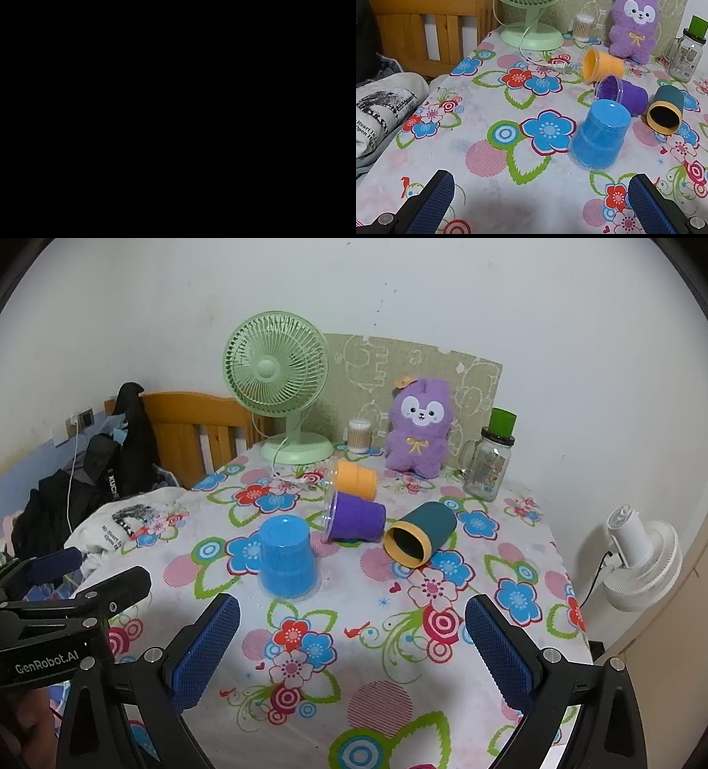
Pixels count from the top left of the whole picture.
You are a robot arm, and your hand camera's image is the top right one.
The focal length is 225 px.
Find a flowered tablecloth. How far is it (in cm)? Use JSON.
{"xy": [501, 183], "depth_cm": 26.1}
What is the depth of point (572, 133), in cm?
34.0
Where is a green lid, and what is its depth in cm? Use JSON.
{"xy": [697, 27], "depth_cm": 44.5}
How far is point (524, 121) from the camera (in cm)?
34.9
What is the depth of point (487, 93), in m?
0.39
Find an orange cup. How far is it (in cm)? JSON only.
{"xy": [601, 66], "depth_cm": 41.4}
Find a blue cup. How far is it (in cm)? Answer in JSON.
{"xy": [599, 136], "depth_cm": 25.7}
